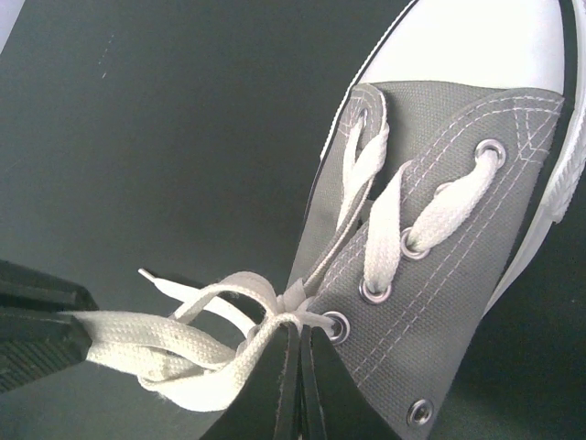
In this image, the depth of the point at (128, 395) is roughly 21.0 cm.
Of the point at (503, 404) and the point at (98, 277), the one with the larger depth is the point at (98, 277).
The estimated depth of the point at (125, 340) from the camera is 9.7 cm.
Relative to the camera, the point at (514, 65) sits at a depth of 10.5 cm.
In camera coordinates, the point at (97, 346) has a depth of 9.6 cm.
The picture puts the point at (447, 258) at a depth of 9.7 cm.
